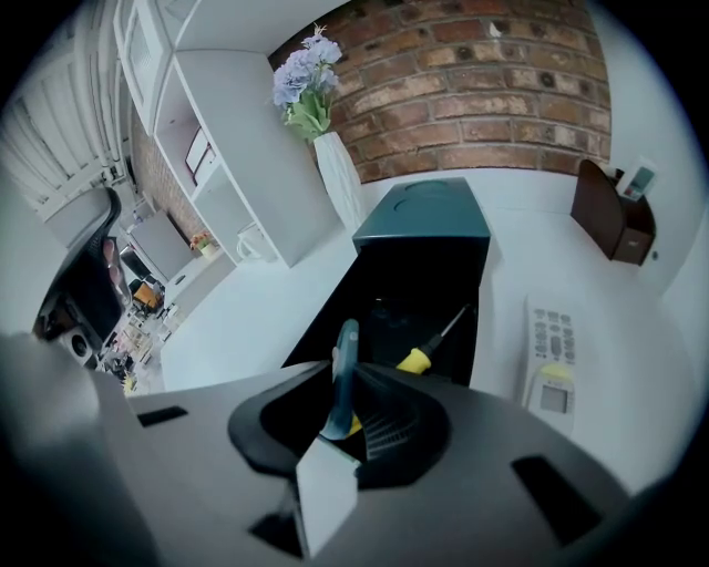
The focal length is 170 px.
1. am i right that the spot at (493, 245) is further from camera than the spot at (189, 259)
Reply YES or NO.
NO
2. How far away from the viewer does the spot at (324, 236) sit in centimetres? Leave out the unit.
42.2
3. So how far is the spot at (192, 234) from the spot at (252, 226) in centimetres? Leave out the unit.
191.9
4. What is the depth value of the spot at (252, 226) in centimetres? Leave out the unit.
32.4
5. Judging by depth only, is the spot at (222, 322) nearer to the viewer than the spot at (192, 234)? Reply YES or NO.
YES
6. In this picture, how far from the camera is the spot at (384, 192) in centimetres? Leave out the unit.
36.4
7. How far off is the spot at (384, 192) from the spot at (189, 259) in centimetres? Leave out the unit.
242.3
